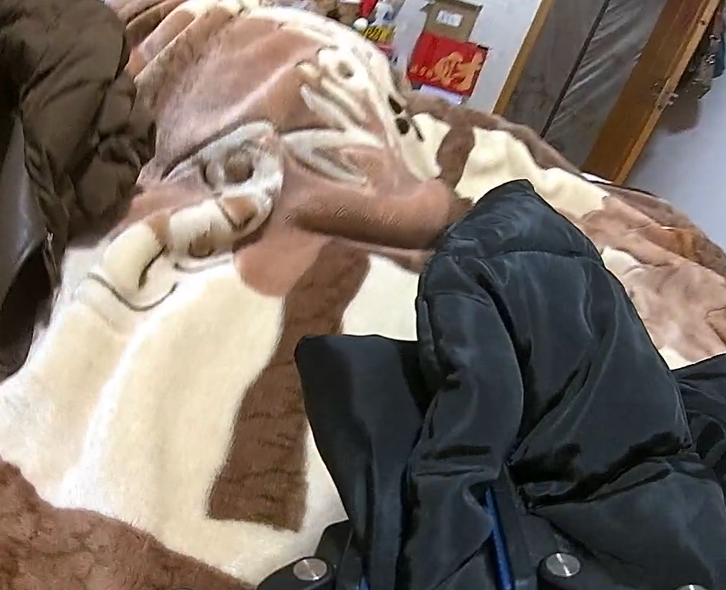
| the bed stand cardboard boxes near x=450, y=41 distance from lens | 220.7 centimeters |
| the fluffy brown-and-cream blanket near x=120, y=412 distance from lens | 28.6 centimeters |
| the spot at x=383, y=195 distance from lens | 56.5 centimeters |
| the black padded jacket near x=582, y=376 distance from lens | 9.6 centimeters |
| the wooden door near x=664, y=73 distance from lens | 170.4 centimeters |
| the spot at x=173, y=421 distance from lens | 30.3 centimeters |
